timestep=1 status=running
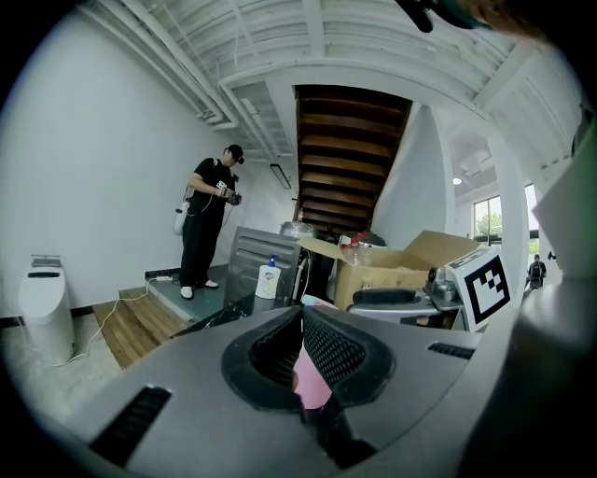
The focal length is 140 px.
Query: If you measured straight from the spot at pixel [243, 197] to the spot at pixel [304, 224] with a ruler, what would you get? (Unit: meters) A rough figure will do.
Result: 1.8 m
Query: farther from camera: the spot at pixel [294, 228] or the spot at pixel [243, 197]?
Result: The spot at pixel [243, 197]
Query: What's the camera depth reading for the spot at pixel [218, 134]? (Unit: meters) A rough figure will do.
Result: 1.7 m
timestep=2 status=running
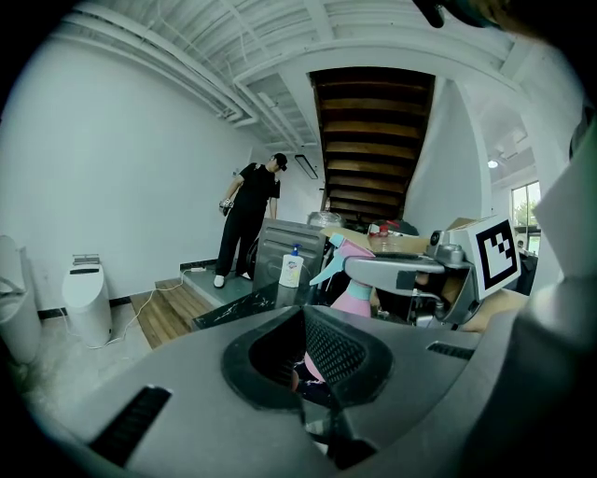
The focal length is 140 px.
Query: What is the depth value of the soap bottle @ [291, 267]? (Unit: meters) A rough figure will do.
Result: 0.6 m
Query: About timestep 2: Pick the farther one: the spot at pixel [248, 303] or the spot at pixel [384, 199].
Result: The spot at pixel [384, 199]
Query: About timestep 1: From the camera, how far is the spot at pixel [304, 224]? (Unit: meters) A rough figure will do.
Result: 1.8 m
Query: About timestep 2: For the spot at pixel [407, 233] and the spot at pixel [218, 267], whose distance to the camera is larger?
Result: The spot at pixel [218, 267]
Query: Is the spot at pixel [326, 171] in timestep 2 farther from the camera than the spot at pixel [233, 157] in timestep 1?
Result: Yes
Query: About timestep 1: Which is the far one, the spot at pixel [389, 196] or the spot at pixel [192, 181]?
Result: The spot at pixel [389, 196]
